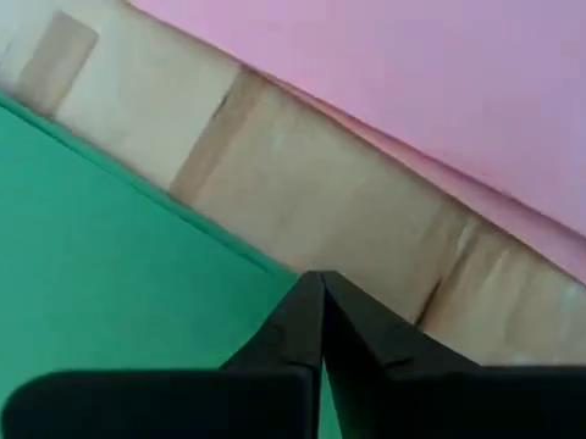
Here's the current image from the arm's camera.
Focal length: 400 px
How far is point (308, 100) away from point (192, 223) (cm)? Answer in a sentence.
The Euclidean distance from point (308, 100) to point (192, 223) measures 5.1 cm.
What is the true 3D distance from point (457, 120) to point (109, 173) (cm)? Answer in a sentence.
The real-world distance between point (457, 120) and point (109, 173) is approximately 10.5 cm.
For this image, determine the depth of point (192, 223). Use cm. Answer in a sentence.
Point (192, 223) is at a depth of 12.1 cm.
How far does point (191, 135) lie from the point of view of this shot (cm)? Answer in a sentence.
Point (191, 135) is at a depth of 12.1 cm.
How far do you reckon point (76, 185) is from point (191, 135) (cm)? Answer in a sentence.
distance from point (76, 185) to point (191, 135) is roughly 4.1 cm
